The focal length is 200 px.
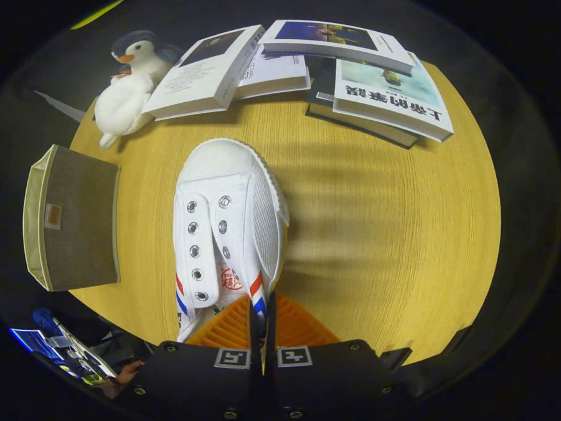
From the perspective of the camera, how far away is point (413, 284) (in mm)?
242

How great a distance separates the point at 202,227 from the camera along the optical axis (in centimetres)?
12.0

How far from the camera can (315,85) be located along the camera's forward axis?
24.8 cm

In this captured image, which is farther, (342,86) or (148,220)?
(148,220)

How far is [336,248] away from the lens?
26.5 centimetres

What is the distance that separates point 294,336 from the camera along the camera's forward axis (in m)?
0.082

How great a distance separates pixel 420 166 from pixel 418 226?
107 millimetres

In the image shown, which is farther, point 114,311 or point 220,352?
point 114,311

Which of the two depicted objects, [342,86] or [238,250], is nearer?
[238,250]

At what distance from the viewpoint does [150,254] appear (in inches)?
11.78

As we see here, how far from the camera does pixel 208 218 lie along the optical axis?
0.120 metres

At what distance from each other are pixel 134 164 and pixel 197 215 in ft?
1.104

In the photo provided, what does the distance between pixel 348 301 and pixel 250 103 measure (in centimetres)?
39.6

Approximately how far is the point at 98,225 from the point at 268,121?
1.229 ft

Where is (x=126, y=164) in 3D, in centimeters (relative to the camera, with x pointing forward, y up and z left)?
(33.2, 11.5, 32.3)

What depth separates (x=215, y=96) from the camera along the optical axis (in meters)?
0.214

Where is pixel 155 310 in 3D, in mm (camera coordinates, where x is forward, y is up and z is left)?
(287, -216, 231)

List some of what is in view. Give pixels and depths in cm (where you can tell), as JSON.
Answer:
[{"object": "counter", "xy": [388, 231], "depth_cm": 25.8}, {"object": "storage box", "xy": [70, 219]}, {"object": "white shoe", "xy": [226, 225], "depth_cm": 11.6}, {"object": "plush penguin", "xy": [129, 83], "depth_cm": 23.0}, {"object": "books", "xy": [294, 70], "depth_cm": 22.7}]
